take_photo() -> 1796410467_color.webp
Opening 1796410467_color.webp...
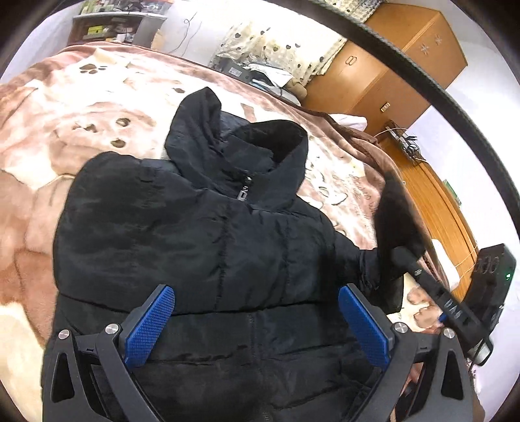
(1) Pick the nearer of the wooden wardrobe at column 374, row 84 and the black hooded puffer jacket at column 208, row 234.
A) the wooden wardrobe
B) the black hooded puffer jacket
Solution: B) the black hooded puffer jacket
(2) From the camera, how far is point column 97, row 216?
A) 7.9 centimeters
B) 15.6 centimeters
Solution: B) 15.6 centimeters
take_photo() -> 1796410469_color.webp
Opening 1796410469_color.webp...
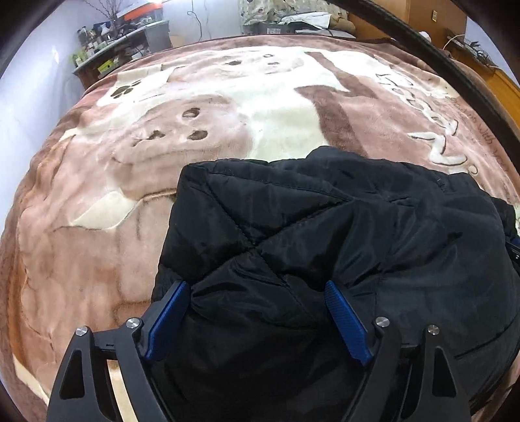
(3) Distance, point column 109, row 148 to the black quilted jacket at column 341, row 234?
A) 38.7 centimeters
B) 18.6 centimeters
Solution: A) 38.7 centimeters
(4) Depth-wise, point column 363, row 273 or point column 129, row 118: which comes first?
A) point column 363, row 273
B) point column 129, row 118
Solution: A) point column 363, row 273
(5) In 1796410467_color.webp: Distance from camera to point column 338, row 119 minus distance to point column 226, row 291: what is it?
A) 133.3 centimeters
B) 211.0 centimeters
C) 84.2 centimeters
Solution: C) 84.2 centimeters
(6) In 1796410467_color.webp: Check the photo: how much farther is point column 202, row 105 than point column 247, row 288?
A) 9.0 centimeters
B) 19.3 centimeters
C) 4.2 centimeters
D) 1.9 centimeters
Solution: A) 9.0 centimeters
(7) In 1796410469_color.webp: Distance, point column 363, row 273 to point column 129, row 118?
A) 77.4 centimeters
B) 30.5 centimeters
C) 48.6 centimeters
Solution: C) 48.6 centimeters
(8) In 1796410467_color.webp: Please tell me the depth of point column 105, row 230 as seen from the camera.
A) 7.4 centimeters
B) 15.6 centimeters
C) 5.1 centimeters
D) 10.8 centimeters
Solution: B) 15.6 centimeters
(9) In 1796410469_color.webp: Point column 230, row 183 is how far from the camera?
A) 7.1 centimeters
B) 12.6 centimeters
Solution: B) 12.6 centimeters
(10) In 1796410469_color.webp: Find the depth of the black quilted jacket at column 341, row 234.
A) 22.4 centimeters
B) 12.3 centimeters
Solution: B) 12.3 centimeters
